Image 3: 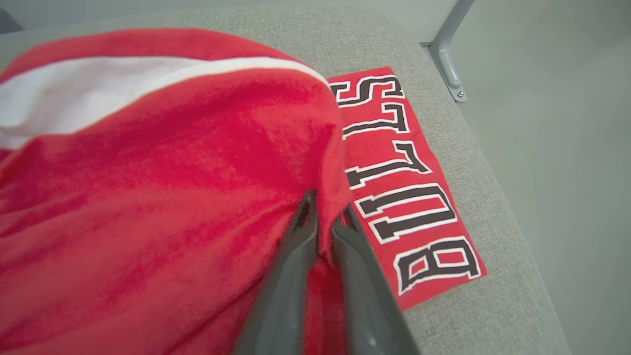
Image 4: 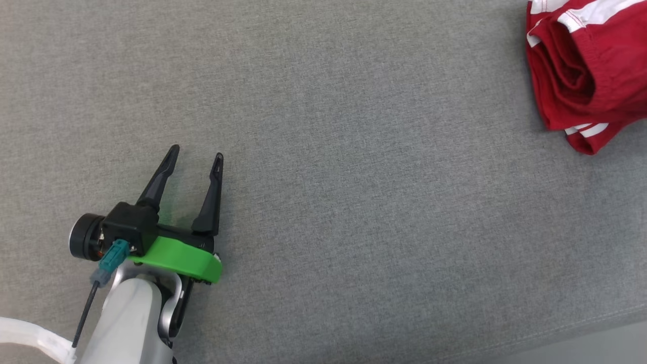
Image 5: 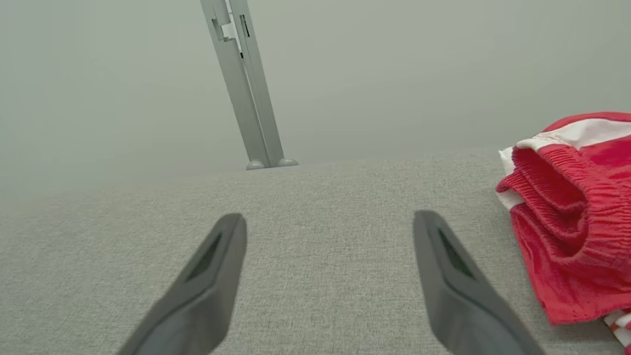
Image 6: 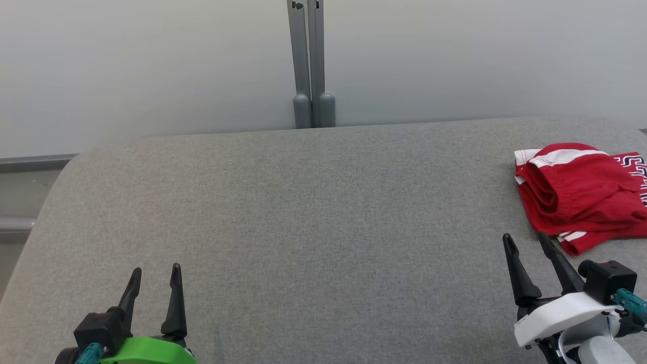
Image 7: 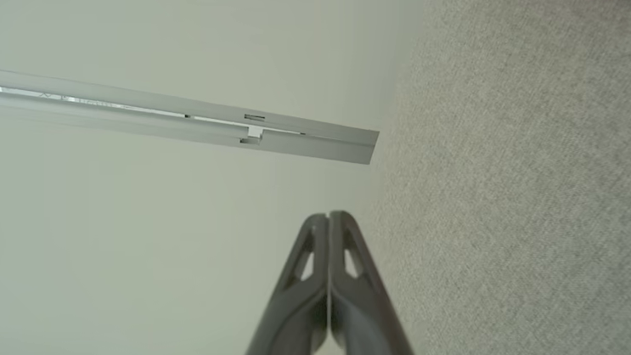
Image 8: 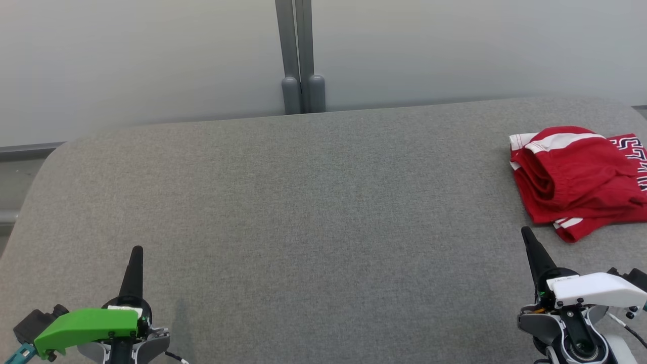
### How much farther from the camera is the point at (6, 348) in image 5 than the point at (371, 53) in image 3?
5.7 cm.

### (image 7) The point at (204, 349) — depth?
107.1 cm.

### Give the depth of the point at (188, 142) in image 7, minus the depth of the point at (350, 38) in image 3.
51.8 cm.

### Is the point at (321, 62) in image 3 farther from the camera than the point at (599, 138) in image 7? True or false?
True.

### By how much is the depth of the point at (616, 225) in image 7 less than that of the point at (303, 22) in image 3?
9.0 cm.

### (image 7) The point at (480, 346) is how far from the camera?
20.8 cm.

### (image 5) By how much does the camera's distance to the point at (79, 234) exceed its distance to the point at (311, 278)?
12.1 cm.

